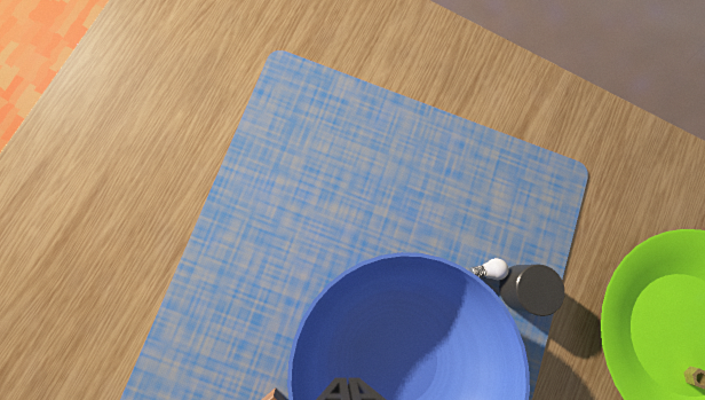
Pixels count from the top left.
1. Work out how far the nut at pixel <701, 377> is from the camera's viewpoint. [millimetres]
363 millimetres.
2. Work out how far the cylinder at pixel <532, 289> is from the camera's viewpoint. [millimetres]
332 millimetres.
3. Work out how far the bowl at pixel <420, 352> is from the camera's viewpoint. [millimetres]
336 millimetres.
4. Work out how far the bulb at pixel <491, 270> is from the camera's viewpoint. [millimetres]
345 millimetres.
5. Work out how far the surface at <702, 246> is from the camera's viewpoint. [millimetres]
379 millimetres.
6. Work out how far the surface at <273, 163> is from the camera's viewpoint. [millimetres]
355 millimetres.
